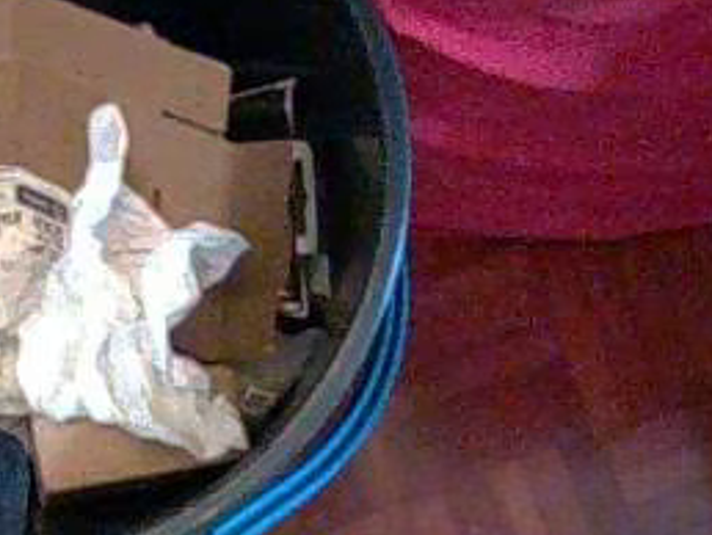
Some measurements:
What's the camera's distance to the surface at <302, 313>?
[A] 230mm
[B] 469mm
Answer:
[B] 469mm
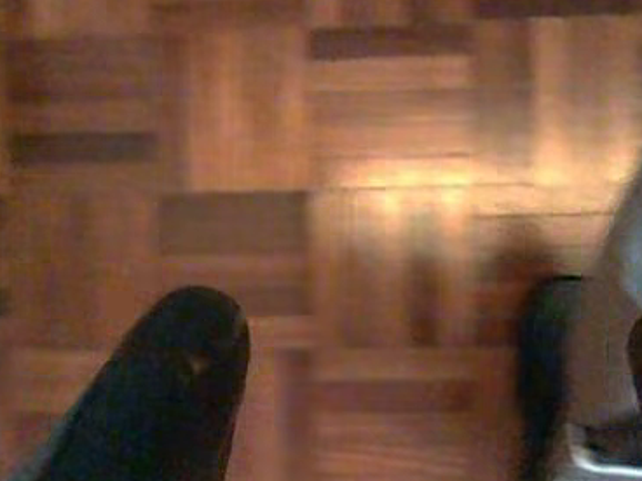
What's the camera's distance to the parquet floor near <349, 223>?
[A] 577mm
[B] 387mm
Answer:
[A] 577mm
